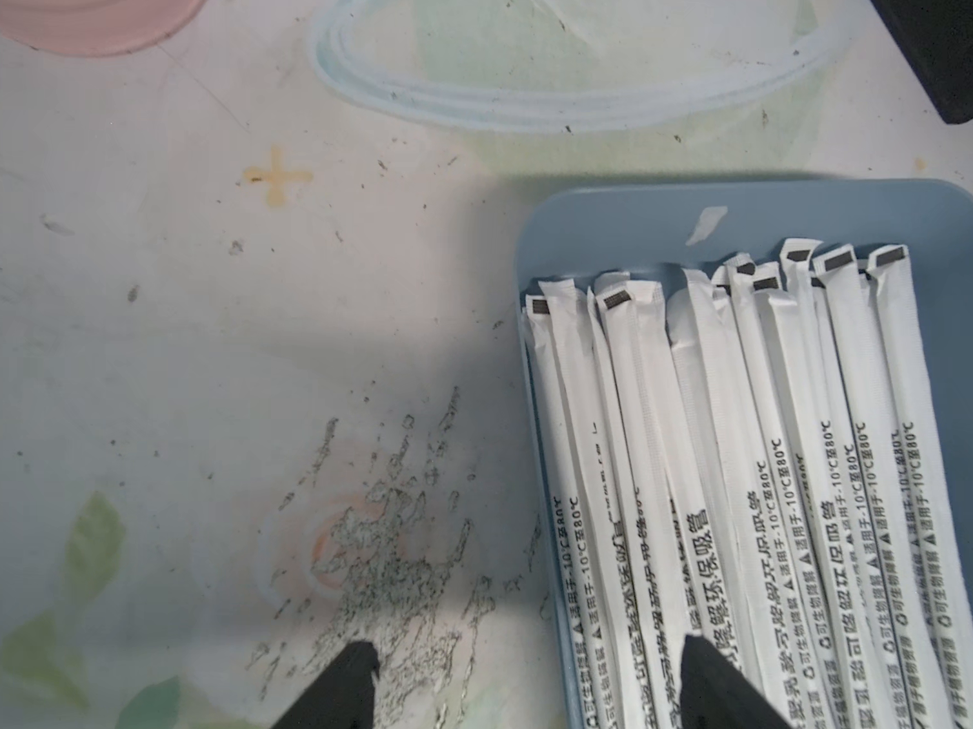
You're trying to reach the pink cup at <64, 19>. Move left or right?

Left.

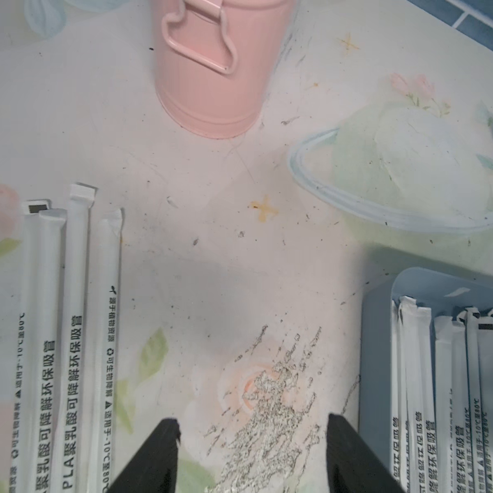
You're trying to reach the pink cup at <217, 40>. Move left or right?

Left.

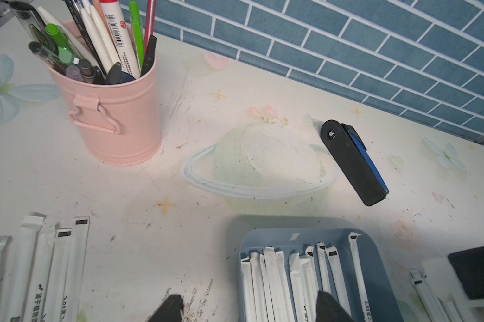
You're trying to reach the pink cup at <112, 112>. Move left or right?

Left.

